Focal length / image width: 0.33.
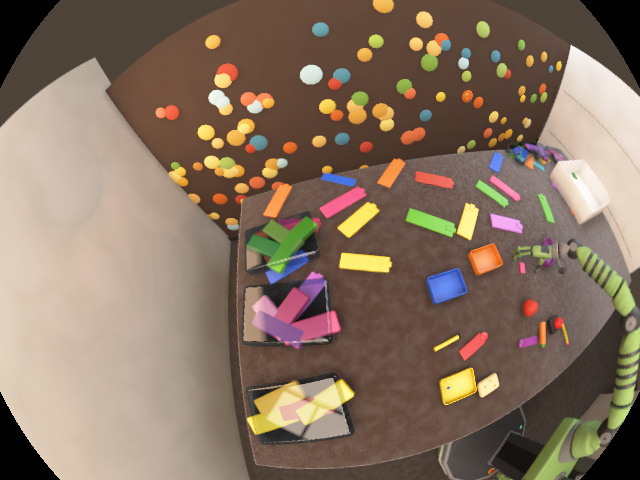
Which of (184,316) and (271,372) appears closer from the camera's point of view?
(271,372)

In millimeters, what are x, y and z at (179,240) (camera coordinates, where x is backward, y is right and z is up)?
(-1218, -943, -3)

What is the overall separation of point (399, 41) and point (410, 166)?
2.288 feet

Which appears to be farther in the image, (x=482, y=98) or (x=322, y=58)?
(x=482, y=98)

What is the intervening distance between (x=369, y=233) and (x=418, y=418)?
0.744m

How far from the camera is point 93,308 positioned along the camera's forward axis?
492mm

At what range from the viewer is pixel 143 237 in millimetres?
898

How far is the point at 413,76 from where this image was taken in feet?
2.846

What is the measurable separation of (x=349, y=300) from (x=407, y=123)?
1147 mm

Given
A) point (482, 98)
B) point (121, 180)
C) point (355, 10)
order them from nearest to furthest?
point (355, 10) → point (121, 180) → point (482, 98)

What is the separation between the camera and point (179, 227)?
124.0 cm

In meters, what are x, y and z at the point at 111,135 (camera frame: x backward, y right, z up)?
(-0.651, -1.126, 0.564)

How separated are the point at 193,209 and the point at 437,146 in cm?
191.8

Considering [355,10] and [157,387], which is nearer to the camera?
[355,10]

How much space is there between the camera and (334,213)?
93.5cm

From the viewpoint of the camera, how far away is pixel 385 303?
0.715m

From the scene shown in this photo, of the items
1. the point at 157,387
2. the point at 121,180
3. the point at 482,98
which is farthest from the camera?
the point at 482,98

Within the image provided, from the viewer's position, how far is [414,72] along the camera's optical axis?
2.772ft

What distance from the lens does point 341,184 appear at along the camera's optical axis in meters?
1.027

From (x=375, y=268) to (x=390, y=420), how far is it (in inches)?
22.24

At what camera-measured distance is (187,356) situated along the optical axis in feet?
3.234

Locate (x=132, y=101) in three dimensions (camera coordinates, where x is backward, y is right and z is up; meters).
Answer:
(-0.671, -1.042, 0.769)

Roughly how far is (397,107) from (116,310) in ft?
6.029
